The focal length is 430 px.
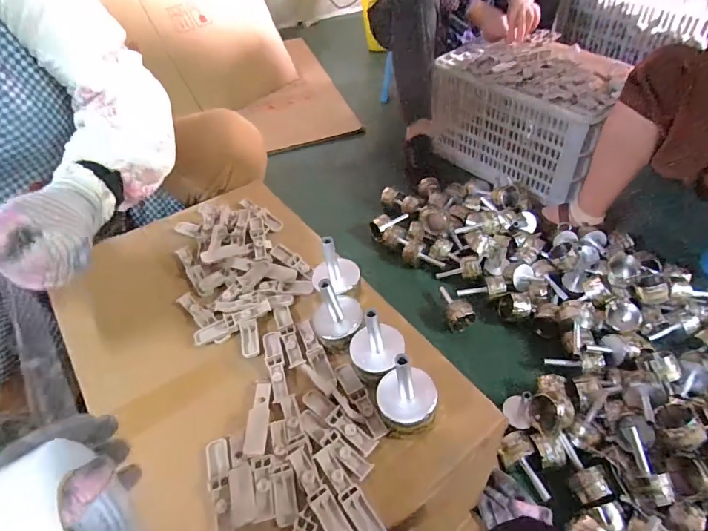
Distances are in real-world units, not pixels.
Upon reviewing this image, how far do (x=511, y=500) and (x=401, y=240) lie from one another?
62.2 cm

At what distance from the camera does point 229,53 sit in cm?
165.8

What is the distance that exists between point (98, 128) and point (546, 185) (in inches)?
41.68

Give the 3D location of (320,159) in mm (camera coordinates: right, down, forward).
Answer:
(-105, -349, 1431)

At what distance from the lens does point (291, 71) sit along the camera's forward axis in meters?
1.838

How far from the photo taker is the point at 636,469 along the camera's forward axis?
0.640 m

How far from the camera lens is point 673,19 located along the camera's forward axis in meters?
1.314

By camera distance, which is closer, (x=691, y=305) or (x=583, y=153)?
(x=691, y=305)

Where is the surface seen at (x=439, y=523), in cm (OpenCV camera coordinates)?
(13.8, 41.2, 68.3)

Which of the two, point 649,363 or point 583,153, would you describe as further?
point 583,153

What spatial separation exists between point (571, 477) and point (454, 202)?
2.458ft

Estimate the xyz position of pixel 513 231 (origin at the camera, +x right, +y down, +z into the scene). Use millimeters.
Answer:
(401, -86, 1053)

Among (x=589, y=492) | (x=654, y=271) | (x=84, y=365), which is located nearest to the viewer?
(x=84, y=365)

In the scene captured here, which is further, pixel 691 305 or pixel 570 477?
pixel 691 305

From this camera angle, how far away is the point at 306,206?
1.468 m

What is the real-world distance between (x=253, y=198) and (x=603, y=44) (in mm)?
1541

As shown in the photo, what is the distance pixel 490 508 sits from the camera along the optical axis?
689 mm

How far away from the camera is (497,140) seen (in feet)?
4.086

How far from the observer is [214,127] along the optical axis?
722 mm

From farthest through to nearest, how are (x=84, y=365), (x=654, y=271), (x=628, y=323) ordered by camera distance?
(x=654, y=271) > (x=628, y=323) > (x=84, y=365)

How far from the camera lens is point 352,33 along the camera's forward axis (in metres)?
2.221

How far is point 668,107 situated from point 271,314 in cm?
82.9

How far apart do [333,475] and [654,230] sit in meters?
1.010
